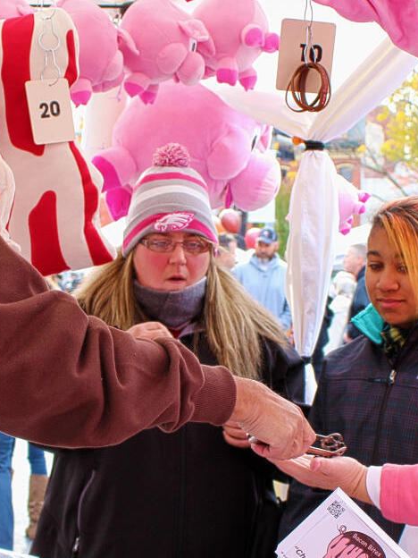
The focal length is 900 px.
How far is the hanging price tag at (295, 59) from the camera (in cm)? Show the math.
Edge pixels: (307, 21), (307, 92)
Actual size ≈ 16.3 cm
Size in the image = 92 − 21 = 71 px
Distance from the camera = focal length × actual size / size in the image = 900 × 16.3 / 71 = 206.6 cm
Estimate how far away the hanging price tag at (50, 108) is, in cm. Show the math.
Edge pixels: (46, 79), (54, 144)
Actual size ≈ 14.0 cm
Size in the image = √((54 − 46)² + (144 − 79)²) = 65 px
Distance from the camera = focal length × actual size / size in the image = 900 × 14.0 / 65 = 193.8 cm
